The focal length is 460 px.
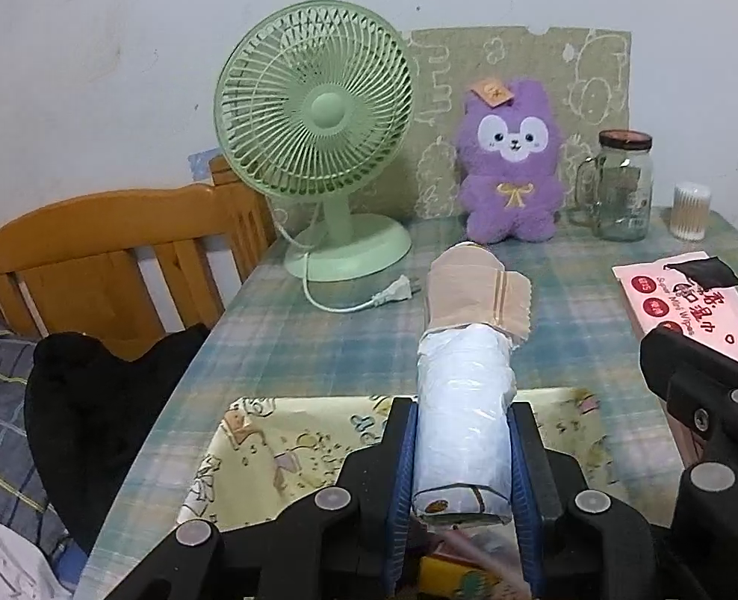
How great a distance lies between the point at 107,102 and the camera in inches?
25.39

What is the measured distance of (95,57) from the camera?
1.983ft

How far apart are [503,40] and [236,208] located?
0.457 metres

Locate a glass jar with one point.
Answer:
(624, 186)

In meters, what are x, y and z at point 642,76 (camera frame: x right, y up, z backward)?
(0.378, 0.327, -0.518)

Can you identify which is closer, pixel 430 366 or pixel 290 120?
pixel 430 366

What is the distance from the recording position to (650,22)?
473 millimetres

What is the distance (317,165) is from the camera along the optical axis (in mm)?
455

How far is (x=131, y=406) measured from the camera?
0.733 m

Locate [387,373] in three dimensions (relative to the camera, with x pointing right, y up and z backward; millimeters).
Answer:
(15, -64, -399)

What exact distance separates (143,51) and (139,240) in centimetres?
32.2

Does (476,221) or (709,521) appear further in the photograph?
(476,221)

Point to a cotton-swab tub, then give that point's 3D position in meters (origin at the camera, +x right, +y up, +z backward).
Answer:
(691, 212), at (0.423, 0.118, -0.494)

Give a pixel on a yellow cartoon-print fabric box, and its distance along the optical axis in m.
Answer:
(273, 444), 0.255 m

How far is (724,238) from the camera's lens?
50.1 centimetres

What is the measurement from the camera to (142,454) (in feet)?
1.161

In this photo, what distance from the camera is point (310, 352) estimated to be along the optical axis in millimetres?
446

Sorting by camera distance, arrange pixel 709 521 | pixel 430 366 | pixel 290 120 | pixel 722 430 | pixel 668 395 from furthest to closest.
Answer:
pixel 290 120, pixel 430 366, pixel 668 395, pixel 722 430, pixel 709 521

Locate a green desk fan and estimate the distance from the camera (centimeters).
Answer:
(317, 145), 43.7 centimeters

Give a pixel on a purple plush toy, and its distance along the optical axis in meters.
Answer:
(512,175), 0.534 meters

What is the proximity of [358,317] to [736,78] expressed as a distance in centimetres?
66.9

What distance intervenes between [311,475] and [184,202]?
568mm
